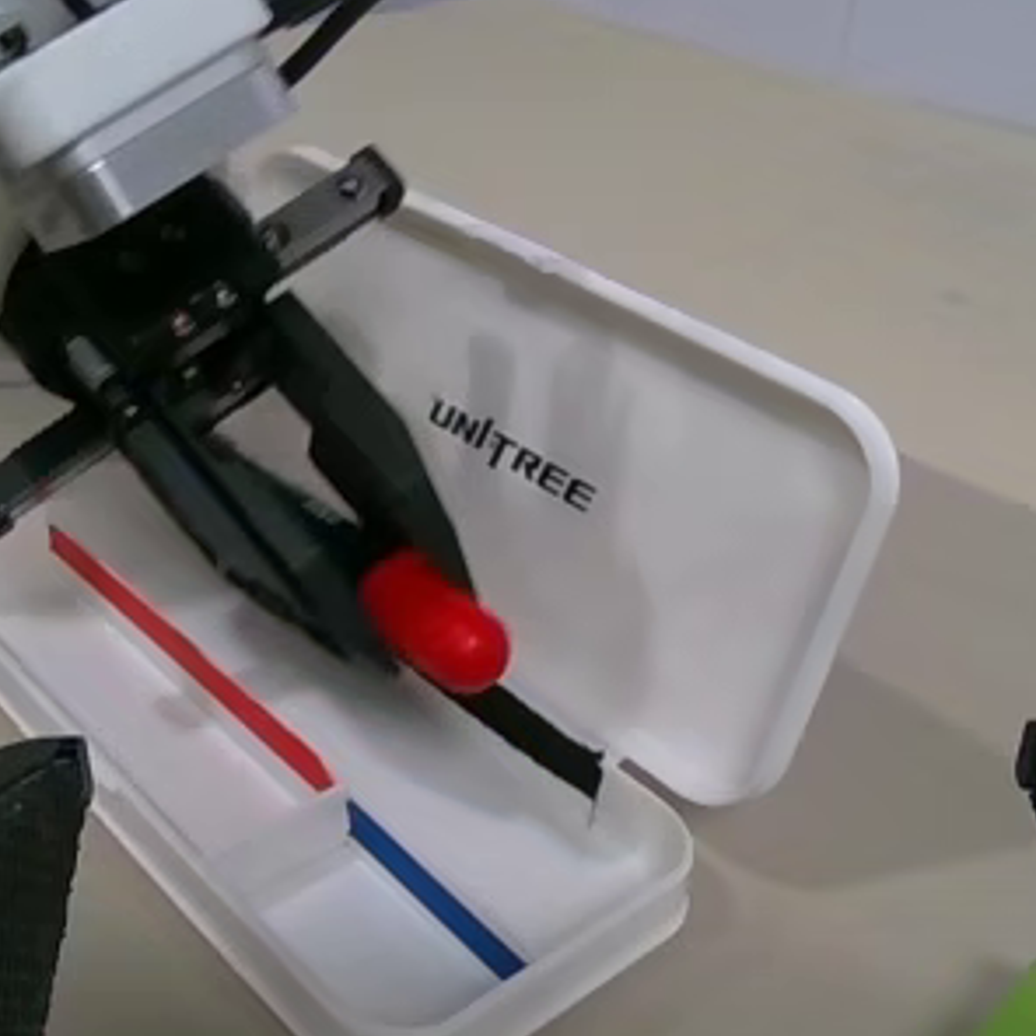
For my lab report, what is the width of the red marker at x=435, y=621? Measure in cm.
roughly 1.8 centimetres
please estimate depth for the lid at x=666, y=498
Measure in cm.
That's 27.7 centimetres.
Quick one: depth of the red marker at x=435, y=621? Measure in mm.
I'd say 272 millimetres.
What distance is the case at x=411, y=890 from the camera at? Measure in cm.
The camera is 27.6 centimetres from the case at x=411, y=890.
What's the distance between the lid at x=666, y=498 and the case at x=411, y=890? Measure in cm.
approx 9.4 centimetres
